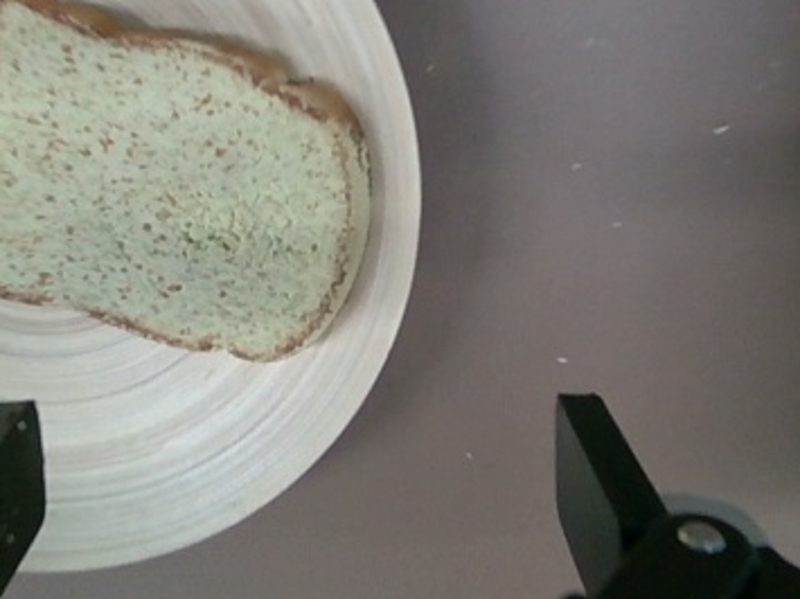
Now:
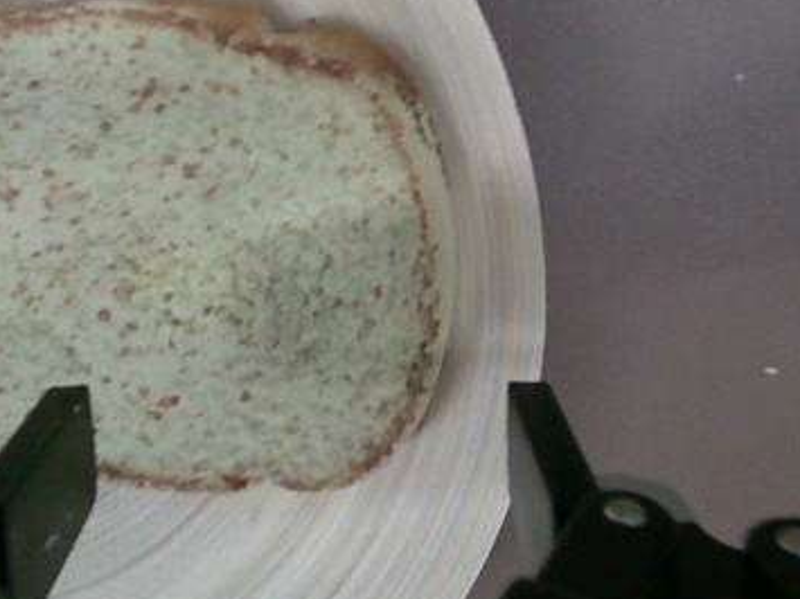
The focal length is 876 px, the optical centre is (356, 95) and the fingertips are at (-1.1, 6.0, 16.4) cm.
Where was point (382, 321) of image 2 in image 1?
[313, 265]
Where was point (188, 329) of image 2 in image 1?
[196, 246]
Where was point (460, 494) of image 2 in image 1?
[339, 383]
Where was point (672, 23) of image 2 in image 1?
[541, 123]
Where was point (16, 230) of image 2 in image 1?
[105, 164]
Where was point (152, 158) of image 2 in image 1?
[198, 140]
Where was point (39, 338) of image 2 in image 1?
[103, 233]
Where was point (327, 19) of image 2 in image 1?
[320, 79]
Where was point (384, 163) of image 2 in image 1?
[333, 173]
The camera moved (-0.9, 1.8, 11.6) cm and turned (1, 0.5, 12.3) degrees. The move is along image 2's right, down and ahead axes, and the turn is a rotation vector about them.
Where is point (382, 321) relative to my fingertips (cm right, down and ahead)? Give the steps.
Same point in image 1: (313, 265)
Lens distortion: small
Corrected for the turn = (313, 265) rotated by (-1, -0.5, -12.3) degrees = (344, 287)
Disparity in x = 344 - 382 = -38 px
Pixels from centre = 344 - 356 = -12 px
Depth = (focal length * move right - pixels from centre * move ahead) / disparity = (876 * (-0.9) - (-12) * 11.6) / (-38) = (-788.4 - (-139.2)) / (-38) = -649.2 / (-38) = 17.1 cm
Right of the camera = (x - centre x) * depth / focal length = (382 - 356) * 17.1 / 876 = 0.5 cm
Down from the camera = (y - centre y) * depth / focal length = (321 - 95) * 17.1 / 876 = 4.4 cm
Offset = (right, down, depth) - fingertips = (0.5, 4.4, 17.1) - (-1.1, 6.0, 16.4) = (1.6, -1.6, 0.7) cm
Between the fingers? maybe
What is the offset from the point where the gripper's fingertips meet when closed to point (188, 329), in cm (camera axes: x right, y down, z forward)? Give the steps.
Same point in image 1: (196, 246)
Lens distortion: small
Corrected for the turn = (196, 246) rotated by (-1, -0.5, -12.3) degrees = (225, 294)
Disparity in x = 225 - 188 = 37 px
Pixels from centre = 225 - 356 = -131 px
Depth = (focal length * move right - pixels from centre * move ahead) / disparity = (876 * (-0.9) - (-131) * 11.6) / 37 = (-788.4 - (-1519.6)) / 37 = 731.2 / 37 = 19.8 cm
Right of the camera = (x - centre x) * depth / focal length = (188 - 356) * 19.8 / 876 = -3.8 cm
Down from the camera = (y - centre y) * depth / focal length = (329 - 95) * 19.8 / 876 = 5.3 cm
Offset = (right, down, depth) - fingertips = (-3.8, 5.3, 19.8) - (-1.1, 6.0, 16.4) = (-2.7, -0.7, 3.4) cm
Between the fingers? no
